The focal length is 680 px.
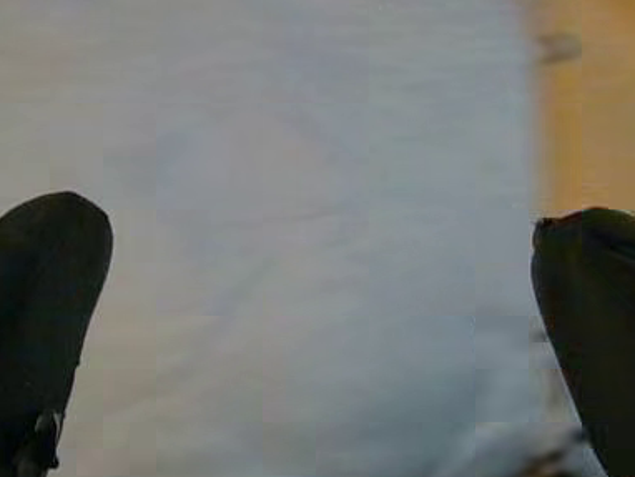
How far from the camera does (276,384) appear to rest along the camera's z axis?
0.329 m

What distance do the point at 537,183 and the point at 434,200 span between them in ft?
0.205

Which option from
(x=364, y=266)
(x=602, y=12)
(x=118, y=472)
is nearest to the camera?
(x=118, y=472)

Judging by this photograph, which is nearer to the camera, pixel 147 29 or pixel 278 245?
pixel 278 245

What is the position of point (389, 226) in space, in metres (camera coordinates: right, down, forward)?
(0.039, -0.007, 0.381)

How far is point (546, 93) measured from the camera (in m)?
0.459

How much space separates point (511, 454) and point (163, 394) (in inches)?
6.66

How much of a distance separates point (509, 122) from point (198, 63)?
221mm

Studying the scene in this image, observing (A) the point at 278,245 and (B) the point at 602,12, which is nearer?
(A) the point at 278,245

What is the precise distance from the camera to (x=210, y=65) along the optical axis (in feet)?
1.599

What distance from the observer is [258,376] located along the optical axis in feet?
1.078

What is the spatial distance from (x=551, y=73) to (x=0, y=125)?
373mm

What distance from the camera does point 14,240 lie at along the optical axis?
81 millimetres

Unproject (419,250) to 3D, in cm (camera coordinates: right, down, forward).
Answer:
(5.4, 0.6, 37.2)

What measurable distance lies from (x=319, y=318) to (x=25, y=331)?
0.277m

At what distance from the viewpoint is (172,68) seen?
0.483 meters

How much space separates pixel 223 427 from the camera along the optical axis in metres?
0.320

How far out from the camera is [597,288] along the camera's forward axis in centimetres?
8.9

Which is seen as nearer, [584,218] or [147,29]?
[584,218]

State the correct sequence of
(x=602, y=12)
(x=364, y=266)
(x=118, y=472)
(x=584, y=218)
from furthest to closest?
(x=602, y=12), (x=364, y=266), (x=118, y=472), (x=584, y=218)

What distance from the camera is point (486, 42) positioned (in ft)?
1.680

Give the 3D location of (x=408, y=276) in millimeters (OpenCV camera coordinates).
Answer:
(46, 20, 361)

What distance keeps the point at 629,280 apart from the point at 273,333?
265 millimetres
